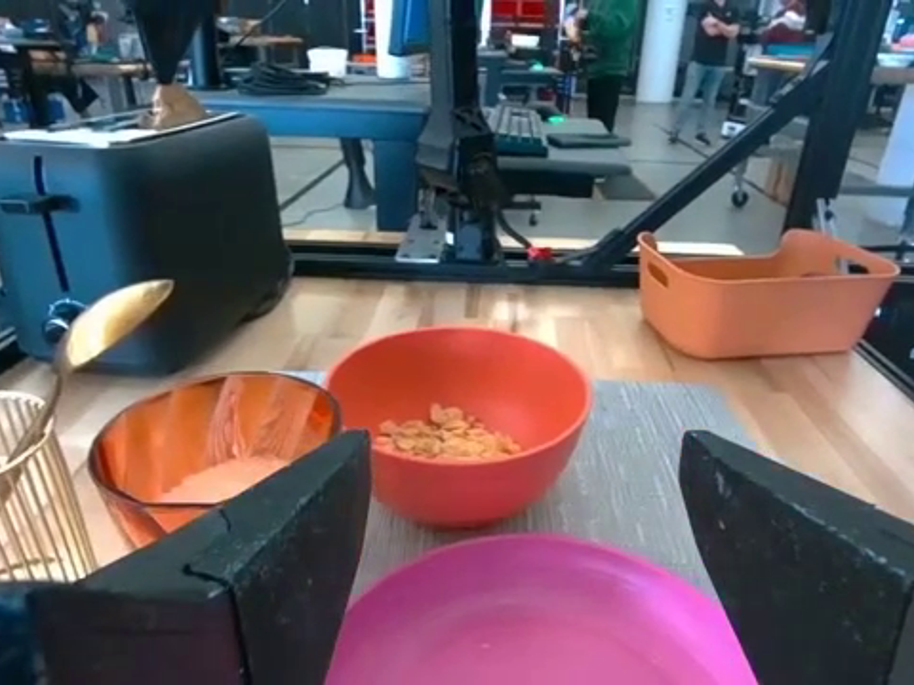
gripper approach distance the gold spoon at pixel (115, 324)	4 inches
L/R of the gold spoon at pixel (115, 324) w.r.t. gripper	left
